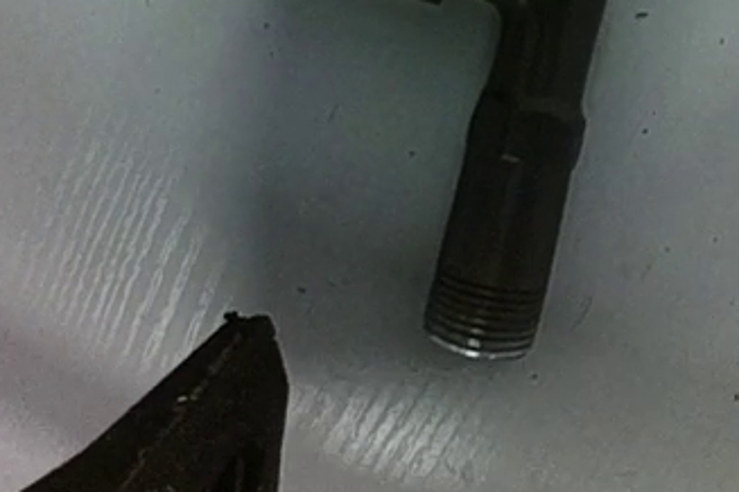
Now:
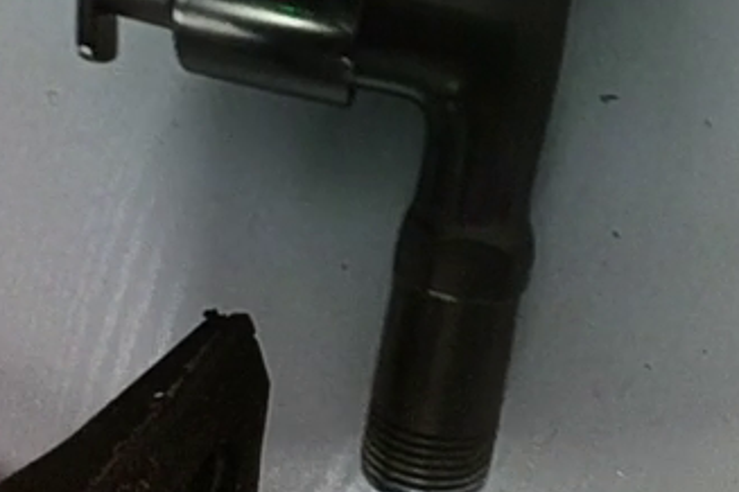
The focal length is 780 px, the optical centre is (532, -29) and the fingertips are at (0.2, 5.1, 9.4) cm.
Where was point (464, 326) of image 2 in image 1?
[528, 187]
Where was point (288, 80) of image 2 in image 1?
out of view
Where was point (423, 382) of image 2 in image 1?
[491, 236]
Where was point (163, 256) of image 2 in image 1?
[244, 146]
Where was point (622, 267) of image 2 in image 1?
[650, 160]
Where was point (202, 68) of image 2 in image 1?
out of view
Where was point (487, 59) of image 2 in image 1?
out of view
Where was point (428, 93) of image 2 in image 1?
out of view
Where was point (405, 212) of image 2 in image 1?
[477, 96]
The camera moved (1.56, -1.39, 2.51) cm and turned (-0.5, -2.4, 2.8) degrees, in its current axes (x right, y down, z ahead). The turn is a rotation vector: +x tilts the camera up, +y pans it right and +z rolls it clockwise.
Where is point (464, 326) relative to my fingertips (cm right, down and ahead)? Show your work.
Match in image 1: (528, 187)
Lens distortion: too large to triangulate
Depth by eye ~ 10.0 cm
Right of the camera ~ -0.9 cm
Down from the camera ~ 4.9 cm
Offset = (right, down, depth) - fingertips = (-0.9, 4.9, 10.0) - (0.2, 5.1, 9.4) = (-1.1, -0.2, 0.6) cm
Would closing now pinch that exact spot? maybe
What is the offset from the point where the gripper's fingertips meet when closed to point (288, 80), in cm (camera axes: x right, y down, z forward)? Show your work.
Match in image 1: out of view, so can't triangulate
Depth by eye ~ 10.0 cm
Right of the camera ~ -3.3 cm
Down from the camera ~ 1.5 cm
Offset = (right, down, depth) - fingertips = (-3.3, 1.5, 10.0) - (0.2, 5.1, 9.4) = (-3.5, -3.6, 0.6) cm
Would closing now pinch that exact spot? no
